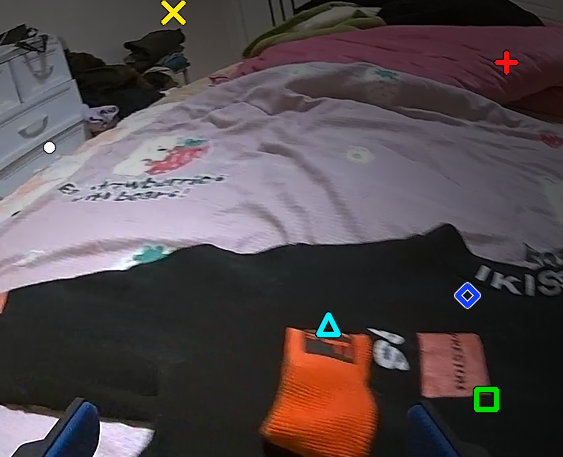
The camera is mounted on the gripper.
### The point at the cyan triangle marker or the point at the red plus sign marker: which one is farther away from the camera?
the point at the red plus sign marker

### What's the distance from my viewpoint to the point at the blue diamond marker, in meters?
0.250 meters

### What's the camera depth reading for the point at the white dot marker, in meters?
1.330 meters

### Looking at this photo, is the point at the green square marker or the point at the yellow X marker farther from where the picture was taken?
the point at the yellow X marker

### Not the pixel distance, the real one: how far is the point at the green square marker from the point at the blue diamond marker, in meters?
0.088 meters

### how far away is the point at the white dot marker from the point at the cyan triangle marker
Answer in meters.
1.505 meters

